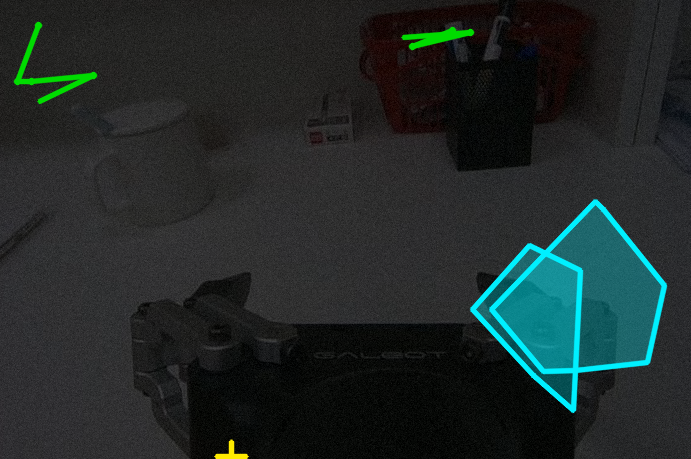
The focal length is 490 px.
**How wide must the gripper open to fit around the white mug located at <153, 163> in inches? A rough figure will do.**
approx. 4 inches

